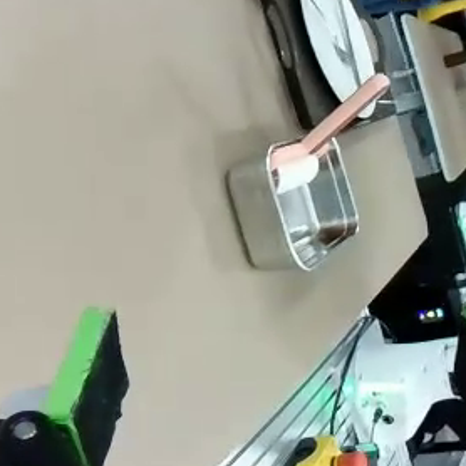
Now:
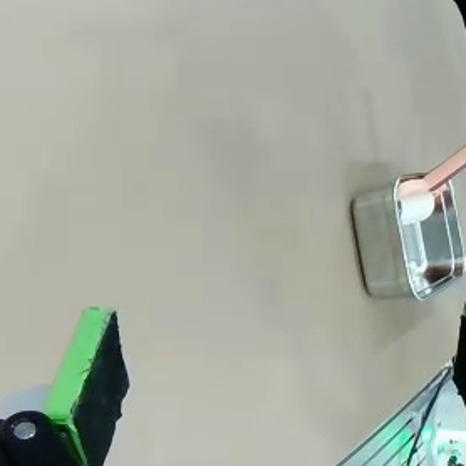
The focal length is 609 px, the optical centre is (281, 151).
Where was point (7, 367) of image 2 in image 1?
out of view
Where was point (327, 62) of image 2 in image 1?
[189, 31]
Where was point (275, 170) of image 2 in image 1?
[134, 155]
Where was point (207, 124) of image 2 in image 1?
[51, 120]
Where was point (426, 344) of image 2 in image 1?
[327, 307]
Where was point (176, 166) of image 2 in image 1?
[20, 171]
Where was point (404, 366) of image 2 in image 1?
[304, 334]
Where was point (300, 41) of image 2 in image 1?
[156, 13]
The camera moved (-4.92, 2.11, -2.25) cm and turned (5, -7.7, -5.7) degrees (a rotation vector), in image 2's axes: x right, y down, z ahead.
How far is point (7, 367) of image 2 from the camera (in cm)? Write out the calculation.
Match in image 1: out of view, so can't triangulate
Depth by eye ≈ 27.5 cm
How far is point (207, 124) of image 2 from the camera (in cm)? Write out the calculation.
Match in image 1: (51, 120)
Lens distortion: too large to triangulate
Depth by eye ≈ 45.2 cm
